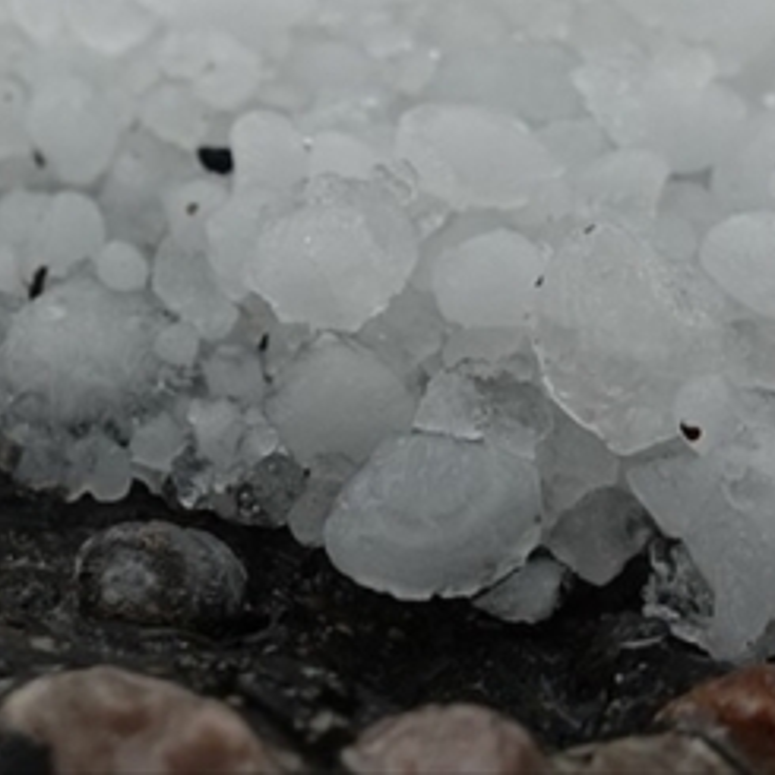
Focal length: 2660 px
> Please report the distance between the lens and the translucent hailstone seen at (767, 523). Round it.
14 centimetres
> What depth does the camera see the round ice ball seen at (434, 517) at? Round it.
15 centimetres
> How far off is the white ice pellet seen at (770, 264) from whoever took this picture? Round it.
15 centimetres
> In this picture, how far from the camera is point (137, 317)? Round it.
17 centimetres
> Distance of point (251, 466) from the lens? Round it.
16 centimetres
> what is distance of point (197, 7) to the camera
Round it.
19 centimetres
